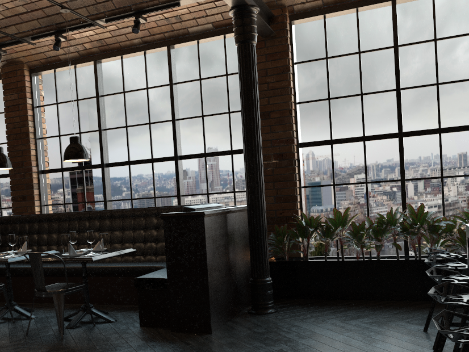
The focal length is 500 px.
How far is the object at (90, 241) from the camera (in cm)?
552.3
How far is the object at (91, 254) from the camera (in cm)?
527.5
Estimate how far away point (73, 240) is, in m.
5.610
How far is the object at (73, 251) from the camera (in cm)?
538.5
